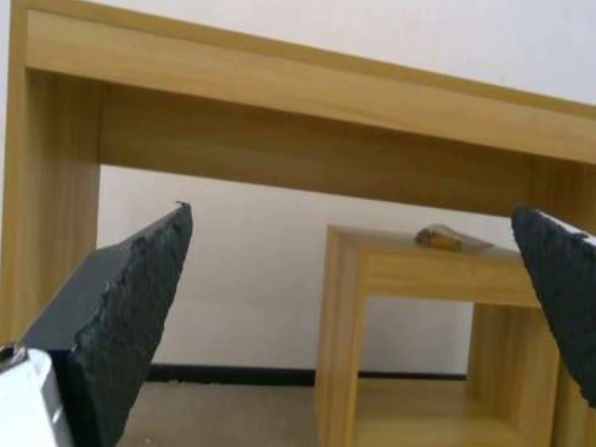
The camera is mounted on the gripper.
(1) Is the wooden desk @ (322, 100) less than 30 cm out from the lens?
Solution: no
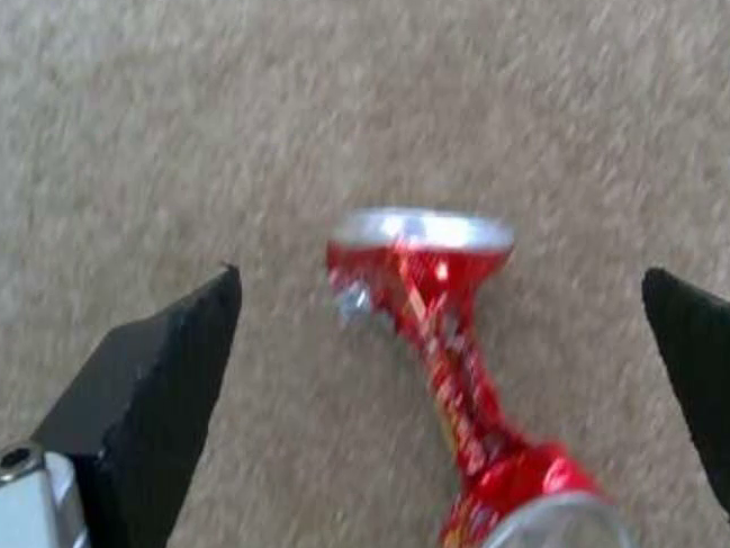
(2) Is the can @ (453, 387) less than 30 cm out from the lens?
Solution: yes
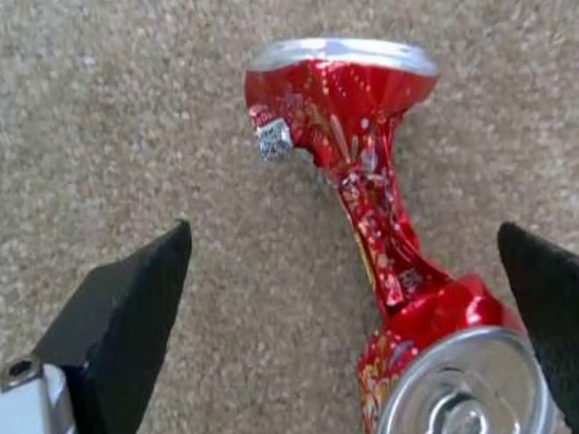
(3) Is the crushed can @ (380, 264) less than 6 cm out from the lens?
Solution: no
